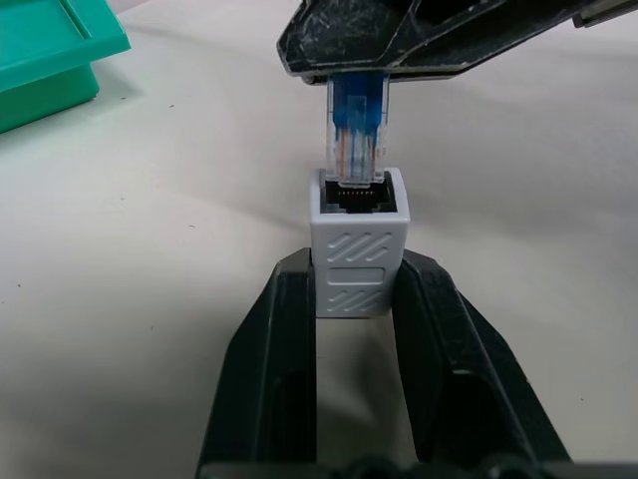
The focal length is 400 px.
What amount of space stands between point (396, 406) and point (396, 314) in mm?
20

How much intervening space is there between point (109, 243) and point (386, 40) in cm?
9.9

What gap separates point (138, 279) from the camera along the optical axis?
110mm

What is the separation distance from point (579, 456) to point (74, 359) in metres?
0.12

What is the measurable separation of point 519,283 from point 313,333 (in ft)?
0.23

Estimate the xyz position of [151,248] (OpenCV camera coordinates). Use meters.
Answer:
(-0.050, 0.003, 0.119)

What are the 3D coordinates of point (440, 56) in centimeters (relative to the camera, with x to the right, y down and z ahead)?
(2.1, -3.1, 6.6)

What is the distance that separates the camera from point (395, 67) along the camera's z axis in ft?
0.22

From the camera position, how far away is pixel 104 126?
0.543 feet

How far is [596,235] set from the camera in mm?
123

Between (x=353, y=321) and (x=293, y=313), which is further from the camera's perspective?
(x=353, y=321)

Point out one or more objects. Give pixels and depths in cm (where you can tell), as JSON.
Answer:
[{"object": "tiny white boxy plastic coupler", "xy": [357, 240], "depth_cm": 8.3}, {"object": "small clear plug", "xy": [355, 130]}]

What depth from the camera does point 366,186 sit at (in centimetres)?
8.4

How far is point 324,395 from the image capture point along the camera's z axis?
0.09 meters

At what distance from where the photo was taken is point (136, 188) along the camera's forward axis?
13.8cm

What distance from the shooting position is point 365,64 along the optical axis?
0.222 feet

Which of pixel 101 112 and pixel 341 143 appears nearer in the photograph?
pixel 341 143

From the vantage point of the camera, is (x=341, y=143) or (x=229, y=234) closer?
(x=341, y=143)
